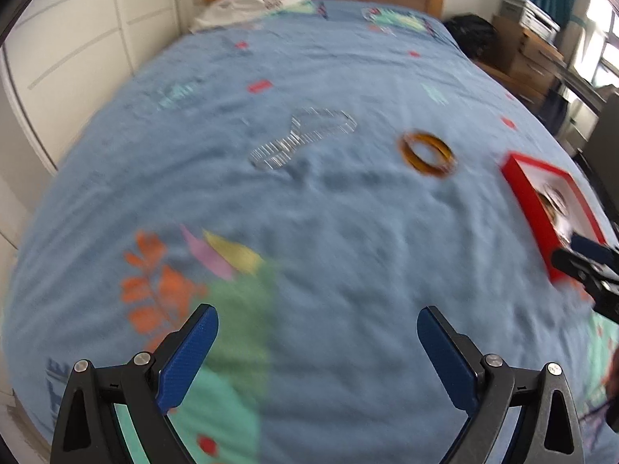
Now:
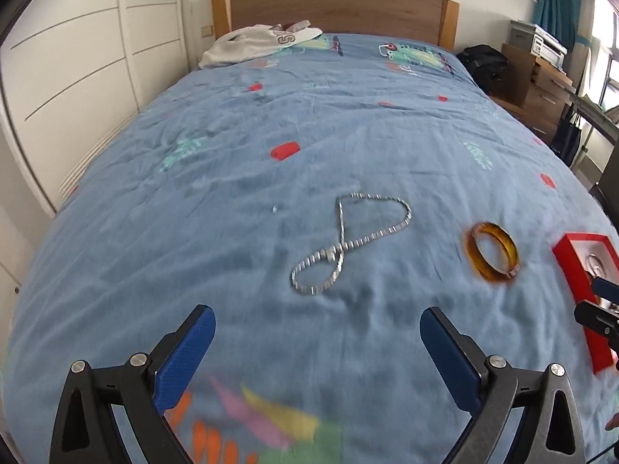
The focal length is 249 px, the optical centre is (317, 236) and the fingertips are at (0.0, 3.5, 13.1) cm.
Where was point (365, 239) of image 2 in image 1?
[314, 139]
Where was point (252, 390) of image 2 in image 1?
[210, 231]
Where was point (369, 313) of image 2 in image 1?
[307, 180]
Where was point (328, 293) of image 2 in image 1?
[277, 167]
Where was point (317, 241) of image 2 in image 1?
[273, 138]
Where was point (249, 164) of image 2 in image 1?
[229, 97]
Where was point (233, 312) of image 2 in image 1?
[204, 183]
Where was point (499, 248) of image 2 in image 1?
[435, 151]
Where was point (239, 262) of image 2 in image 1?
[214, 153]
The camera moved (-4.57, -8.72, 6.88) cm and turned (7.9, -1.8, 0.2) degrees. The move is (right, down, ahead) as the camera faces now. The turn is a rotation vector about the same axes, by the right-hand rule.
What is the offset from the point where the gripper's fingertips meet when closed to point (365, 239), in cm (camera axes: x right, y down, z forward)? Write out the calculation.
Match in image 1: (314, 139)
Lens distortion: too large to triangulate
Depth by eye ≈ 24.4 cm
Right of the camera = (x - centre x) * depth / focal length = (365 - 317) * 24.4 / 249 = 4.7 cm
Down from the camera = (y - centre y) * depth / focal length = (239 - 236) * 24.4 / 249 = 0.3 cm
From the fingertips = (right, down, depth) - fingertips = (4.7, 0.3, 24.4) - (0.0, 3.5, 13.1) = (4.7, -3.2, 11.3) cm
Would closing now pinch that exact spot? no
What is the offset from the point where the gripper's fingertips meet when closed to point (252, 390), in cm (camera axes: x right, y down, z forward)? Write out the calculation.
Match in image 1: (210, 231)
Lens distortion: too large to triangulate
Depth by eye ≈ 15.6 cm
Right of the camera ≈ -4.8 cm
Down from the camera ≈ 11.5 cm
From the fingertips = (right, down, depth) - fingertips = (-4.8, 11.5, 15.6) - (0.0, 3.5, 13.1) = (-4.8, 8.0, 2.5) cm
Would closing now pinch that exact spot? no
